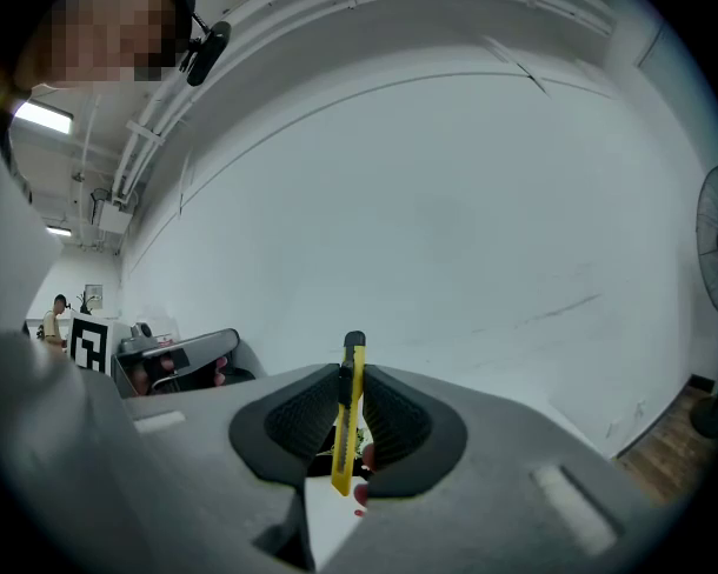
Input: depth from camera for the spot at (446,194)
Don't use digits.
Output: fifty centimetres
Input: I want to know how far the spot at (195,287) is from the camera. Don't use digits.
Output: ninety centimetres
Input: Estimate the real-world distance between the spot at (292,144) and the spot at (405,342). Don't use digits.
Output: one hundred centimetres
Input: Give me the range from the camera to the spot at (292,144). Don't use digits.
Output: sixty-nine centimetres
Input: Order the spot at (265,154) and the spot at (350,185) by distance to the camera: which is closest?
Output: the spot at (350,185)
